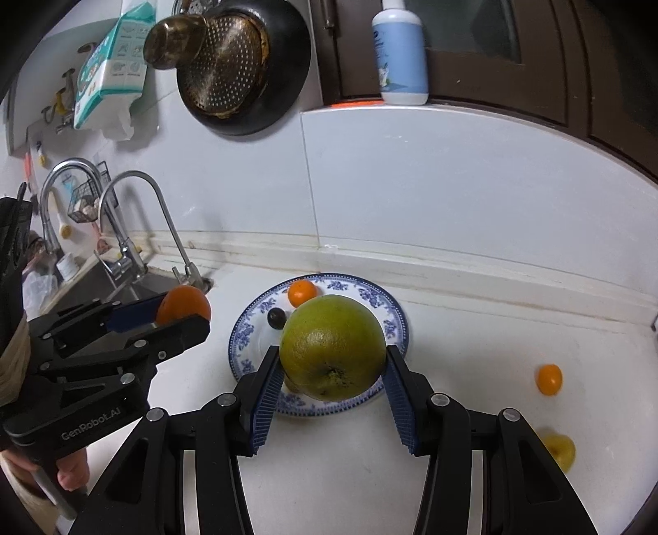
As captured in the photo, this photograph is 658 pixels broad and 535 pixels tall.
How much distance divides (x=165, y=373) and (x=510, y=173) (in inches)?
19.99

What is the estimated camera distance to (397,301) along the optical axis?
1.130 feet

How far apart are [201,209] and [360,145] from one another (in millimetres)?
334

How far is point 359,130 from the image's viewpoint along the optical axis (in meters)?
0.26

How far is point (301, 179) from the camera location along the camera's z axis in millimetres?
333

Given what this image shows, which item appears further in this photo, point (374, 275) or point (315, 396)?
point (374, 275)

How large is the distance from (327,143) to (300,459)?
354 mm

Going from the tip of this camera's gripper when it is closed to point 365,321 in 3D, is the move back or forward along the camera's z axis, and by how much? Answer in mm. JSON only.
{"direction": "back", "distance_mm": 26}

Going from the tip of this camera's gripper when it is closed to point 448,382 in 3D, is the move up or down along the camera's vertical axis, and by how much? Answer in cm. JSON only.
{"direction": "down", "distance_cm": 7.2}

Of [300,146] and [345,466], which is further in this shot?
[300,146]

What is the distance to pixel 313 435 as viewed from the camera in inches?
8.30

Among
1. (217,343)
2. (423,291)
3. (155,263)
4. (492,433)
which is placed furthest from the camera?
(155,263)

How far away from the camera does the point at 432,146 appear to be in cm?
24.5

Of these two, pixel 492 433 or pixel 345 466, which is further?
pixel 345 466

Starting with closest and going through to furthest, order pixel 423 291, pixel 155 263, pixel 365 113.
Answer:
pixel 365 113 < pixel 423 291 < pixel 155 263

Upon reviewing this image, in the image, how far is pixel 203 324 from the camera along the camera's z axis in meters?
0.14

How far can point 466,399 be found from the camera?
218 mm

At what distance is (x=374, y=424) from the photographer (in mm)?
215

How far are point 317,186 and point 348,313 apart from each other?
0.892 ft

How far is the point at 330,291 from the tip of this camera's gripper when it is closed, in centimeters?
23.8

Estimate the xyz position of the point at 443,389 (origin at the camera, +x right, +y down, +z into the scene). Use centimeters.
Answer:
(11.7, 11.3, 23.3)

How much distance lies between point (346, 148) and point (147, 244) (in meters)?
0.62

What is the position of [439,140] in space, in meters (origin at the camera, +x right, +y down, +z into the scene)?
(0.121, -0.161, 0.238)

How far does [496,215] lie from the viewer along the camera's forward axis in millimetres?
263

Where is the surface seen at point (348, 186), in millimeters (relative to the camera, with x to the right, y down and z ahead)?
(21, -126, 317)

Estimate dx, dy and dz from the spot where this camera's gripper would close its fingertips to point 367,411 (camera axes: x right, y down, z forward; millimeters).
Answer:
(33, 91, 97)

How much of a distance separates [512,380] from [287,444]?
0.833 ft
